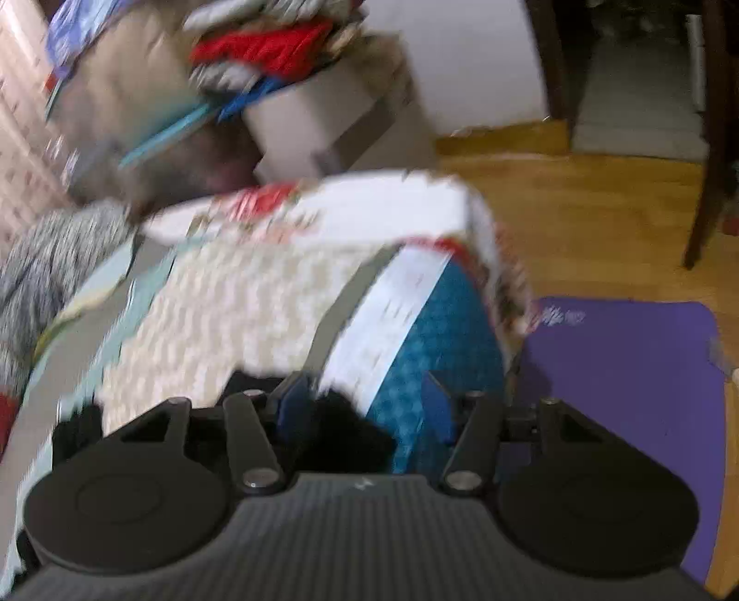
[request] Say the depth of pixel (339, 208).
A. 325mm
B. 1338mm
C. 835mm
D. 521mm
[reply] A
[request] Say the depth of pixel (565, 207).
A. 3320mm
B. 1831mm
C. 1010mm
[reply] C
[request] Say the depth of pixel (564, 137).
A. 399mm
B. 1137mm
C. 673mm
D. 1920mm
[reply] B
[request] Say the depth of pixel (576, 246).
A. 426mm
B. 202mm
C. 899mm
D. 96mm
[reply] C
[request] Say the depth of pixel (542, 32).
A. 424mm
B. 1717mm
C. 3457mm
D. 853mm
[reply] D
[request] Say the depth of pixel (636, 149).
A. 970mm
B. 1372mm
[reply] A
